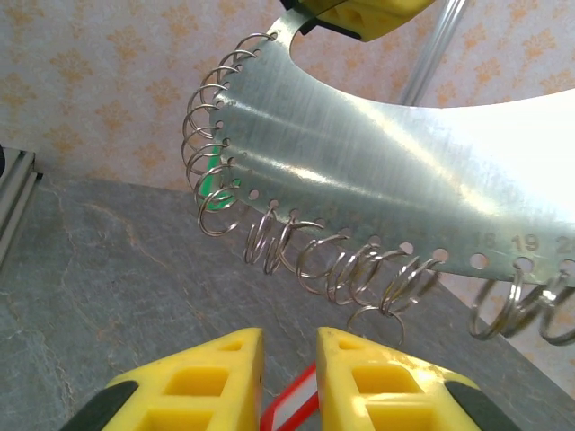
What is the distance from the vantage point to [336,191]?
118mm

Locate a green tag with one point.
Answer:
(212, 186)

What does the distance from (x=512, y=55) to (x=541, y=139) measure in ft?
2.409

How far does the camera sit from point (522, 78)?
65.2cm

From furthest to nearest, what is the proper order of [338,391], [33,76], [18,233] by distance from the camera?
[33,76], [18,233], [338,391]

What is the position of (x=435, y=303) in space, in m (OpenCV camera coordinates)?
(0.258, 0.163, 0.625)

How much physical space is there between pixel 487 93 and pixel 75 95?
770 mm

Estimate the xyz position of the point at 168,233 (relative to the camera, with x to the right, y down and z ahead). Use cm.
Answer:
(-18.3, 3.2, 52.2)

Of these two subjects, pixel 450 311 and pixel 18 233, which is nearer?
pixel 18 233

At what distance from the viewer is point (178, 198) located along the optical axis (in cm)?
63.8

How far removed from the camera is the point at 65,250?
412 mm

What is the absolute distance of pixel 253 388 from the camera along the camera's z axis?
7.3 cm

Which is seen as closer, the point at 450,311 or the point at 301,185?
the point at 301,185

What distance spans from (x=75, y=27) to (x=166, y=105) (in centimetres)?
17.4

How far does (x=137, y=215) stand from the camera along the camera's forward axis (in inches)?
21.18

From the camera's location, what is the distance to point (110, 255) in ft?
1.419

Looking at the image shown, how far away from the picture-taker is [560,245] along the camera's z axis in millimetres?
87

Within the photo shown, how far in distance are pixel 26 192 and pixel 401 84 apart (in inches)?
30.54

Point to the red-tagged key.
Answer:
(292, 407)
